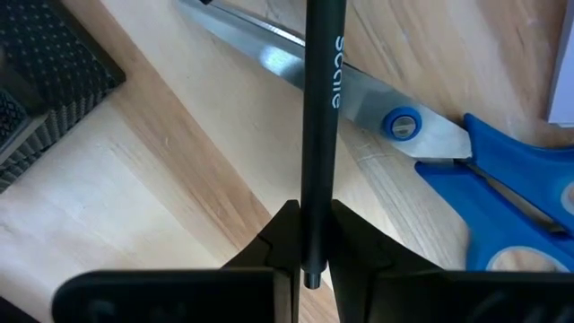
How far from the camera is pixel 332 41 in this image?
6.9 cm

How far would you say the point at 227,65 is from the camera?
9.7 centimetres

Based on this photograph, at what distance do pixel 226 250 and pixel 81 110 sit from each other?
8.6 cm

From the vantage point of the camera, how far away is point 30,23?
8.2cm

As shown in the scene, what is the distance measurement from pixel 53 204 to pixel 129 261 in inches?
1.90

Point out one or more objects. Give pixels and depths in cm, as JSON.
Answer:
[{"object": "black pen", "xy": [316, 135], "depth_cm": 7.9}]

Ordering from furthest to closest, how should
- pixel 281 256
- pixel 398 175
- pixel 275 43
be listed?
pixel 398 175 > pixel 275 43 > pixel 281 256

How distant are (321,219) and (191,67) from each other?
67 millimetres

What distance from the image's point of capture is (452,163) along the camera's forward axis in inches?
3.80

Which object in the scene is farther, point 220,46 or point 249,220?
point 249,220

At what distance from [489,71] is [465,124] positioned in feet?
0.053

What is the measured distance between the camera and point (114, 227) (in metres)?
0.148

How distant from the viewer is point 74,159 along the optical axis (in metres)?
0.129

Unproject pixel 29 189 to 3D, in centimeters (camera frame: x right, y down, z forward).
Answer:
(-13.0, 1.3, 14.4)

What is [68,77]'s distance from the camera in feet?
0.276

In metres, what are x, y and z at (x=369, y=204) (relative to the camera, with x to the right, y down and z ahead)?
(0.032, 0.016, 0.116)

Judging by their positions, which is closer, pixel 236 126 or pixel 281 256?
pixel 281 256

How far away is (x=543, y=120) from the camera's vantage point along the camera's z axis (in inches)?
3.51
